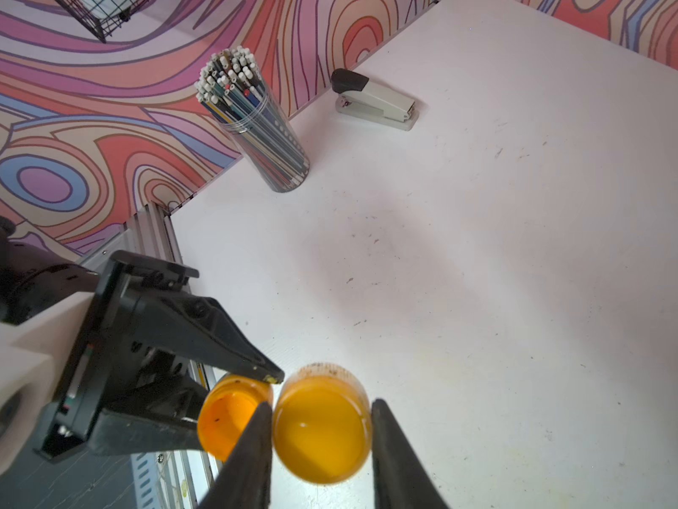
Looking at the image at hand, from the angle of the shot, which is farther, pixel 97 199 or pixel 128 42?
pixel 97 199

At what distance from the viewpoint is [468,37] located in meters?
0.492

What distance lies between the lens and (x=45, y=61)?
1.234 feet

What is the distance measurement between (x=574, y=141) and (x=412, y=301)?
0.281 metres

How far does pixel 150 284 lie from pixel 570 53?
1.926ft

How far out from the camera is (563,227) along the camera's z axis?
1.130ft

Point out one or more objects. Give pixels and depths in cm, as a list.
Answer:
- yellow lid [321, 423]: 8.8 cm

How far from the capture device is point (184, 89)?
485 millimetres

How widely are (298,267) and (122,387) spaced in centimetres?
29.2

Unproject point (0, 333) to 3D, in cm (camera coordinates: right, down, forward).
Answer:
(-11.7, 2.5, 9.2)

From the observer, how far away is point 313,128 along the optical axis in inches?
20.62

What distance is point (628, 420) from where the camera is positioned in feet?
0.890

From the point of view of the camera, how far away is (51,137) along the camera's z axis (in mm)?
433

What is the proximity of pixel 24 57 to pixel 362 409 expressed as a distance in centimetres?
59.3

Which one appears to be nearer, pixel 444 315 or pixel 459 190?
pixel 444 315

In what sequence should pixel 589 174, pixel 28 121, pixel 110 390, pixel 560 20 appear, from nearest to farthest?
1. pixel 110 390
2. pixel 589 174
3. pixel 28 121
4. pixel 560 20

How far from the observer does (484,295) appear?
341mm

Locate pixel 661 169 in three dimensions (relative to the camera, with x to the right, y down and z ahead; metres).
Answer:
(0.360, -0.088, 0.338)
